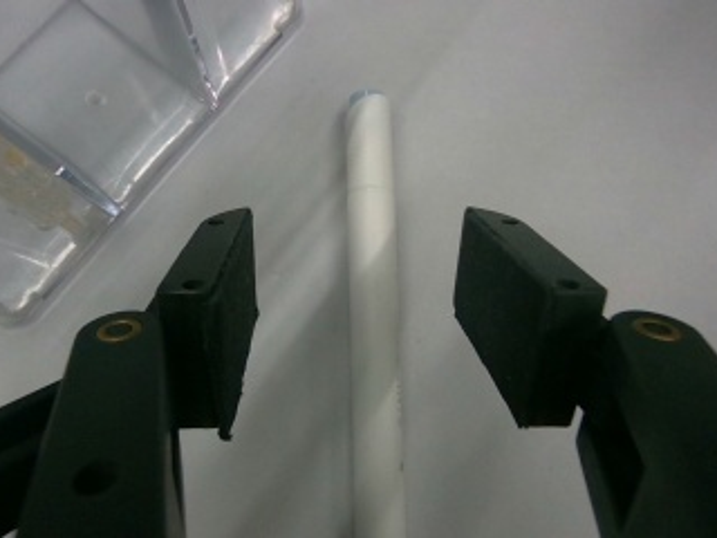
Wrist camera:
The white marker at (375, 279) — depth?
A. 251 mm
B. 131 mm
B. 131 mm
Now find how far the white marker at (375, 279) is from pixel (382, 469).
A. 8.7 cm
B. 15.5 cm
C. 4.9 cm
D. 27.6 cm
C. 4.9 cm
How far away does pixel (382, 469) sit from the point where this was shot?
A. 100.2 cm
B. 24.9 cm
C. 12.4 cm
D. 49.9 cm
C. 12.4 cm
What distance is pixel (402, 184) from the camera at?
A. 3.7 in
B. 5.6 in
B. 5.6 in
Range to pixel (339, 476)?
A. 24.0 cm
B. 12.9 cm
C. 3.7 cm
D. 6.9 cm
B. 12.9 cm
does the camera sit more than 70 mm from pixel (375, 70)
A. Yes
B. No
A. Yes
